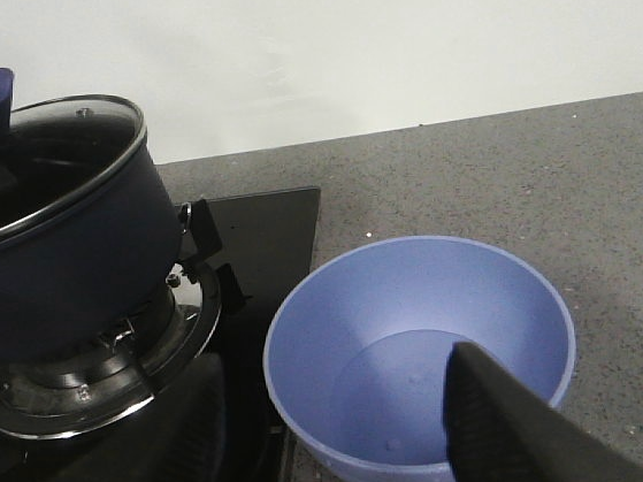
1. i need the depth for point <114, 274>
That's 318 mm.
2. i need the depth for point <296, 25>
That's 554 mm.
3. i need the depth for point <324, 328>
That's 337 mm.
4. i need the depth for point <322, 389>
That's 325 mm.
5. i need the depth for point <206, 337>
That's 391 mm.
6. i need the depth for point <396, 454>
That's 300 mm.
